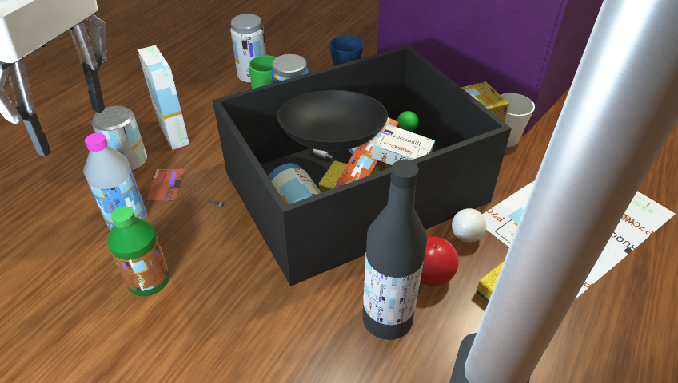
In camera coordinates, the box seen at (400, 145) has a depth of 88.3 cm.
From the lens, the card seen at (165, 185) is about 101.6 cm away.
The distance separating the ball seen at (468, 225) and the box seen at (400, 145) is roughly 17.2 cm.
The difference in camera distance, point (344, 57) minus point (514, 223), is 26.3 cm.
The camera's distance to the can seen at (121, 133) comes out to 98.1 cm.
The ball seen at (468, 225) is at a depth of 88.0 cm.
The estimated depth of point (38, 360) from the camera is 76.2 cm.
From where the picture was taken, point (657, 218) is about 95.9 cm away.
